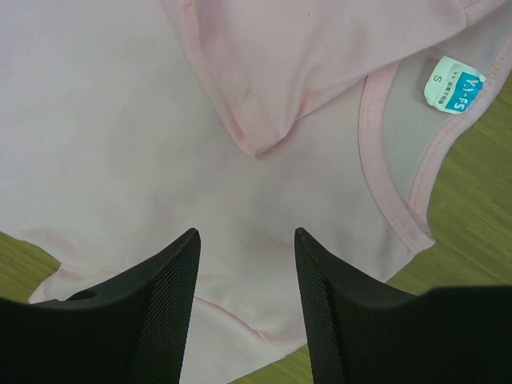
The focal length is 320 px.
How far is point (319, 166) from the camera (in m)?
0.198
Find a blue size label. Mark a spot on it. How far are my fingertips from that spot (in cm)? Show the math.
Where the fingertips would meet: at (245, 235), depth ≈ 14.9 cm
Blue size label: at (468, 86), depth ≈ 17.1 cm
Ahead = object depth - fingertip depth = 17.1 - 14.9 = 2.2 cm
Right of the fingertips ≈ 12.2 cm
Down from the fingertips ≈ -7.9 cm
Distance = √(ahead² + right² + down²) = √(2.2² + 12.2² + (-7.9)²) = 14.7 cm
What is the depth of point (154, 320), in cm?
8.6
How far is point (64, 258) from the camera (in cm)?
23.3
